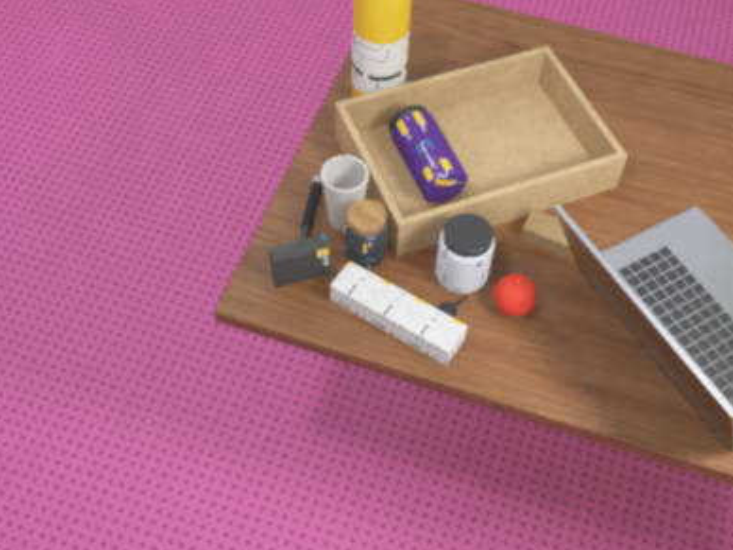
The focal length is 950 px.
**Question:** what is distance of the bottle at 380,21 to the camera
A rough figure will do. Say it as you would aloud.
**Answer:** one hundred forty-two centimetres

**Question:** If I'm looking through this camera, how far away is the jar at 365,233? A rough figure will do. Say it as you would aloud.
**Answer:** one hundred thirty-three centimetres

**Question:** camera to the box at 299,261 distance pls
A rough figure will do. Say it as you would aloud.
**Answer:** one hundred thirty-five centimetres

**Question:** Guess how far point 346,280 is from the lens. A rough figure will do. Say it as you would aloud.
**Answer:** one hundred thirty-five centimetres

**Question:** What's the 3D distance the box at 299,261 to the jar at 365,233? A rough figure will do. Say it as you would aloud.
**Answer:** ten centimetres

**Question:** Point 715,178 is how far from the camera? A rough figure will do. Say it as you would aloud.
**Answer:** one hundred fifty-two centimetres

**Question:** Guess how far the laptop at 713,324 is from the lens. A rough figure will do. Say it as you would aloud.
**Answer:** one hundred thirty-five centimetres

